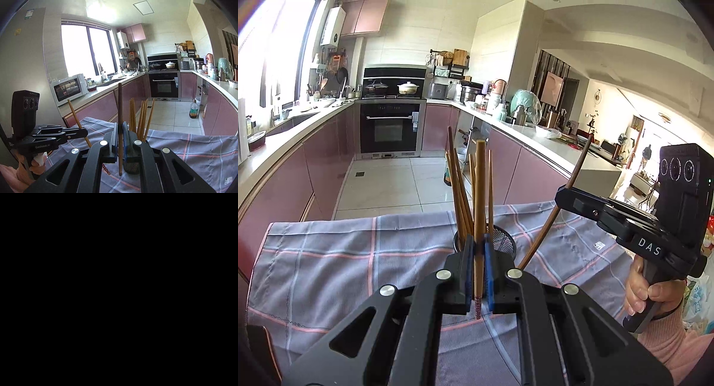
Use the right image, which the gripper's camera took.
Depth-wise, of the spot at pixel [535, 58] and the spot at pixel [470, 46], the nearer is the spot at pixel [535, 58].
Of the spot at pixel [340, 207] and the spot at pixel [408, 74], the lower depth value goes to the spot at pixel [340, 207].
Comparing how far the spot at pixel [565, 97] and the checked cloth @ [327, 261] are from the camera, the farther is the spot at pixel [565, 97].
The spot at pixel [405, 203] appears at a camera distance of one hundred fifty-three centimetres.
The spot at pixel [463, 45] is at a depth of two hundred ten centimetres.
